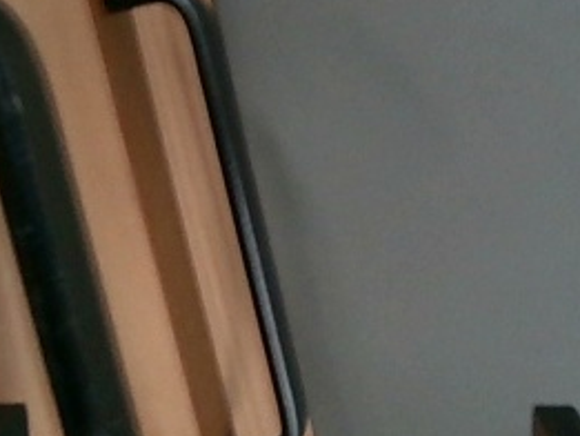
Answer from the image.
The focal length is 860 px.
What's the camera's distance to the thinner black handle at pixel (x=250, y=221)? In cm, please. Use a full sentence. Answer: Judging by eye, the thinner black handle at pixel (x=250, y=221) is 28.4 centimetres from the camera.
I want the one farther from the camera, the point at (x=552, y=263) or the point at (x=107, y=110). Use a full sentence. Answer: Ranking the point at (x=552, y=263) and the point at (x=107, y=110) by depth, the farther comes out as the point at (x=552, y=263).
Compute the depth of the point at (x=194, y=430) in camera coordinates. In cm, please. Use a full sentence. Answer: The range from the camera to the point at (x=194, y=430) is 27.0 centimetres.
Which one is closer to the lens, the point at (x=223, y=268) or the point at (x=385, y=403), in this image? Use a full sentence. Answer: In this photo, of the point at (x=223, y=268) and the point at (x=385, y=403), the one closer to the camera is the point at (x=223, y=268).
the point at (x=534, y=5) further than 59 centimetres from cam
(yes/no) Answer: no
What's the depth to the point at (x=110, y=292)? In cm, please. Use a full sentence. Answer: The depth of the point at (x=110, y=292) is 23.2 centimetres.
